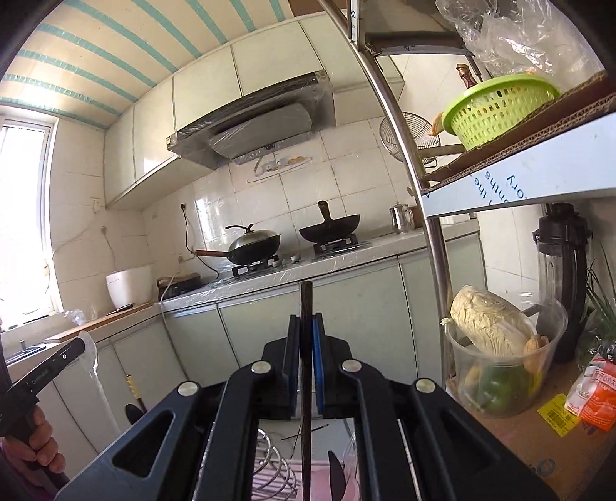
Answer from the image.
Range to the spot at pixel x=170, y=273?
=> The camera is 167 centimeters from the spot at pixel x=170, y=273.
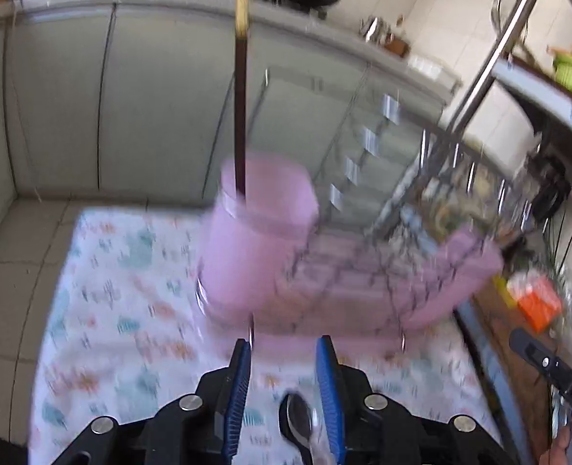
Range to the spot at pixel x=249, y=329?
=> The camera is 24 centimeters from the spot at pixel x=249, y=329.
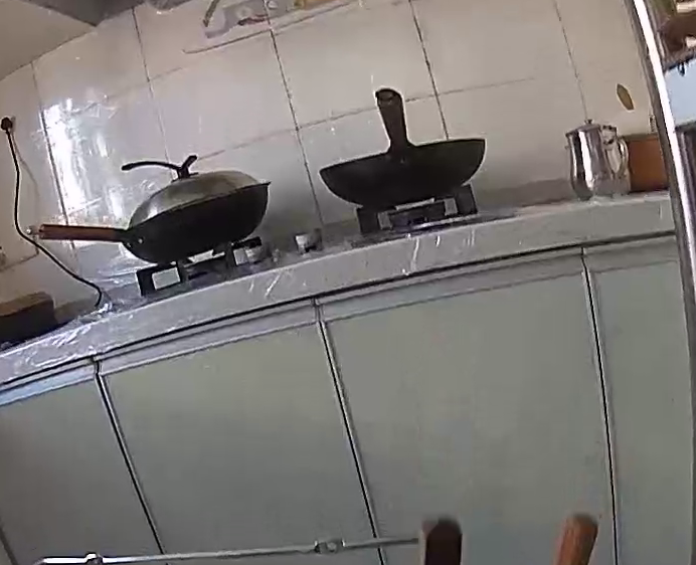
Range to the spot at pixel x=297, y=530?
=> The camera is 97 centimeters from the spot at pixel x=297, y=530.
